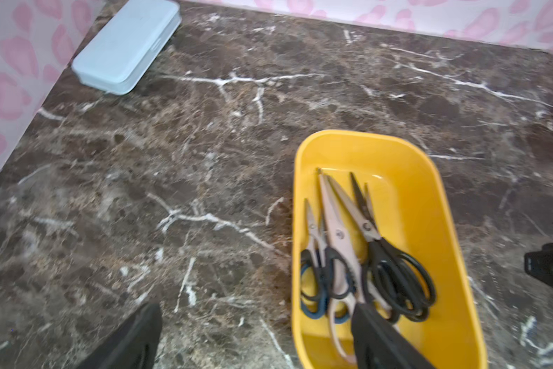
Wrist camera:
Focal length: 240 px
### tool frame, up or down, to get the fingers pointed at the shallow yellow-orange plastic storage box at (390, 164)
Move down.

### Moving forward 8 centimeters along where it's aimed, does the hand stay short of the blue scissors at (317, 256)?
yes

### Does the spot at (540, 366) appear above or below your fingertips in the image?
In the image, the spot at (540, 366) is below the fingertips.

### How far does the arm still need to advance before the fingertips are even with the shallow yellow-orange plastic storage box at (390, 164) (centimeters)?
Estimated 22.2 centimeters.

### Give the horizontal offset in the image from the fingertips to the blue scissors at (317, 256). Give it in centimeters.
Around 7.0 centimeters to the right.

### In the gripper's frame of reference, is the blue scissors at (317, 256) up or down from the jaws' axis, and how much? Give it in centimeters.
It's 10.4 centimeters down in the gripper's frame.

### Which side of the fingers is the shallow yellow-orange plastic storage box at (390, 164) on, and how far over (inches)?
I'd say 6.9 inches to the right.

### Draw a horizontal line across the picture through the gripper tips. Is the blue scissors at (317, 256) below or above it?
In the picture, the blue scissors at (317, 256) is above the gripper tips.

